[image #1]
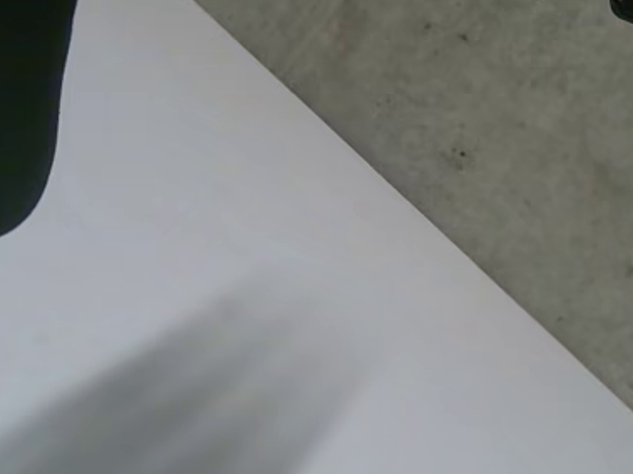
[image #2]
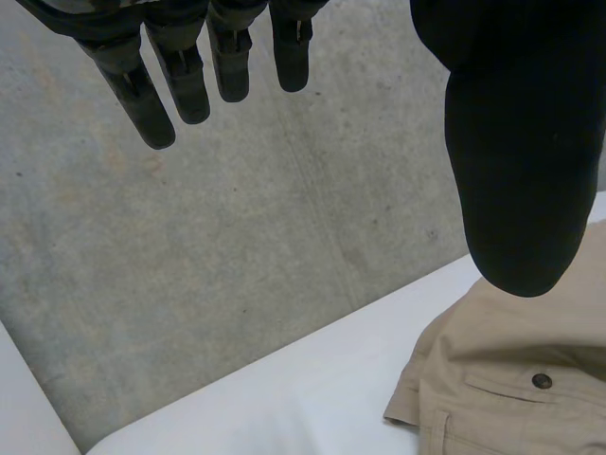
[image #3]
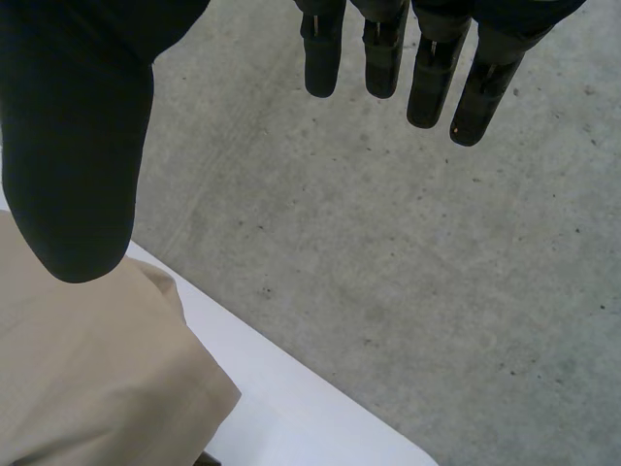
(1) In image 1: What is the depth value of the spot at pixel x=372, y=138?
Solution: Maybe 70.9 centimeters.
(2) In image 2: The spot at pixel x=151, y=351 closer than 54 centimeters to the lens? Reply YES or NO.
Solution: NO
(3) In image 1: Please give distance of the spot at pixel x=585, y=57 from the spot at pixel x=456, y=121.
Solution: Looks like 14.0 centimeters.
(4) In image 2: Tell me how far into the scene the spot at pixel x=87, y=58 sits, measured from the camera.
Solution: About 58.8 centimeters.
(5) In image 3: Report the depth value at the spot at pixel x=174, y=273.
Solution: Around 73.6 centimeters.
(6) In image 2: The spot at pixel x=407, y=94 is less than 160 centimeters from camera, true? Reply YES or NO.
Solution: YES
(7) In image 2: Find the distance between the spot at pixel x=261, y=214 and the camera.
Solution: Approximately 69.5 centimeters.
